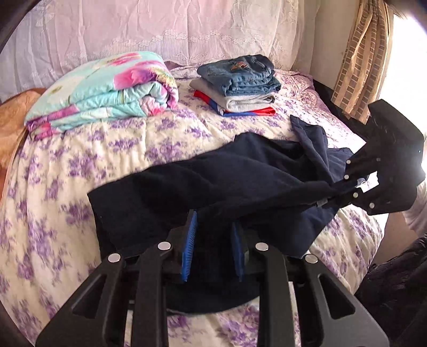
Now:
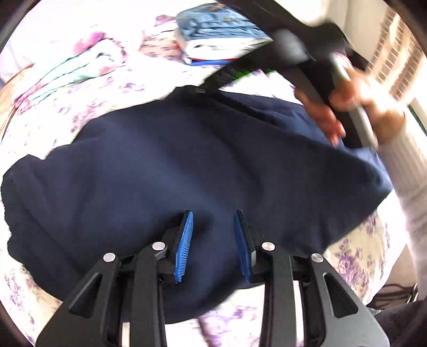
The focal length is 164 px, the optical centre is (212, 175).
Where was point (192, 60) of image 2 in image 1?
[224, 112]
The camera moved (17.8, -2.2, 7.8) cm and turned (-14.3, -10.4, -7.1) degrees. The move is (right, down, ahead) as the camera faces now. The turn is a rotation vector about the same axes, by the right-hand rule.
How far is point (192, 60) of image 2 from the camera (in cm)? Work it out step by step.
Match in image 1: (224, 112)
Lens distortion: too large to triangulate
Depth ≈ 28.5 cm
